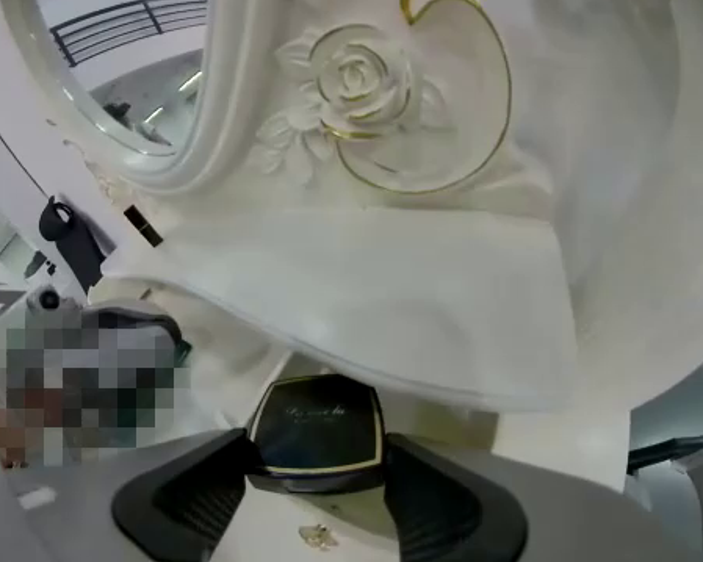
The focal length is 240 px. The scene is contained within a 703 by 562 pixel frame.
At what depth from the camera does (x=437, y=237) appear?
0.532ft

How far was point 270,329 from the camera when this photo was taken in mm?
142

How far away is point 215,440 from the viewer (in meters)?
0.06

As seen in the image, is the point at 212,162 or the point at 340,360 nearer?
the point at 340,360

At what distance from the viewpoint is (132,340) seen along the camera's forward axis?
0.10 metres

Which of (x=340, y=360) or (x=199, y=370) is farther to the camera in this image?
(x=199, y=370)

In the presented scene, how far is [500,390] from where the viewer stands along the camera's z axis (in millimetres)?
90

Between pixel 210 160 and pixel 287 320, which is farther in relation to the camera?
pixel 210 160

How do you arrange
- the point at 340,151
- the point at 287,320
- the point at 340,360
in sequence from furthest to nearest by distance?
the point at 340,151 > the point at 287,320 > the point at 340,360

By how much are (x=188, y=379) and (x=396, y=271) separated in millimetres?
262

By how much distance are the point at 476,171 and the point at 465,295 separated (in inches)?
3.17

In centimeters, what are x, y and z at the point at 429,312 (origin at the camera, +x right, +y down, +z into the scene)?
(4.2, 1.6, 12.5)

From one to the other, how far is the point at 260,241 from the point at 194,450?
0.19m

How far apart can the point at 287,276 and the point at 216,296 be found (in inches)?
2.59

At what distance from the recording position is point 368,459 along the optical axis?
0.244ft

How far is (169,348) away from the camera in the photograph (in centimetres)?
11.9

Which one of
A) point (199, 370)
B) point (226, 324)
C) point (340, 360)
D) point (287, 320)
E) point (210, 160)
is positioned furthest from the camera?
point (226, 324)

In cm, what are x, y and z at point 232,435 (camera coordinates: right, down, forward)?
(-4.4, 5.8, 6.9)

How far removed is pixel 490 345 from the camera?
10.5 centimetres

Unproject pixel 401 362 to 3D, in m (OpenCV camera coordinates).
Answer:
(0.025, 0.038, 0.109)

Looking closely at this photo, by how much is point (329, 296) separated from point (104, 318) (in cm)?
17.6

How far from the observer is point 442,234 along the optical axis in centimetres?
16.3
